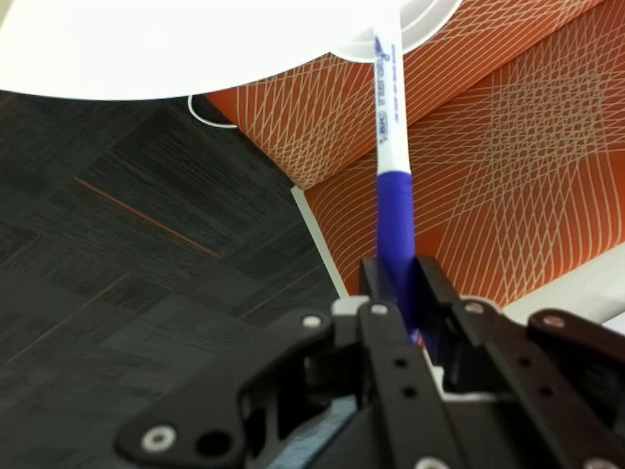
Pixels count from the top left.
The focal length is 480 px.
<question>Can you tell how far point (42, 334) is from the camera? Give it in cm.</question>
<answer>around 165.1 centimeters</answer>
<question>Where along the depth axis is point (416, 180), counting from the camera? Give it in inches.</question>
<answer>around 32.0 inches</answer>
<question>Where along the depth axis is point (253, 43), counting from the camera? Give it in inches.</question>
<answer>around 13.6 inches</answer>
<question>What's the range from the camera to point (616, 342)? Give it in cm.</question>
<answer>around 11.3 centimeters</answer>
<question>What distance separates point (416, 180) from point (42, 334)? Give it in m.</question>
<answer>around 1.460 meters</answer>
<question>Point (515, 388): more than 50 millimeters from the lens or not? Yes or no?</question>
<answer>yes</answer>
